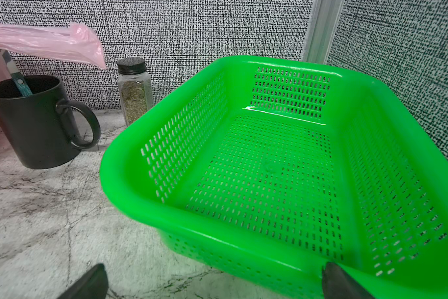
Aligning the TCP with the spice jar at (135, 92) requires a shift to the left.
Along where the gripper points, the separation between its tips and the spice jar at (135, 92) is 29.3 centimetres.
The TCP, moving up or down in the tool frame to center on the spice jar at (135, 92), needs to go 0.9 centimetres up.
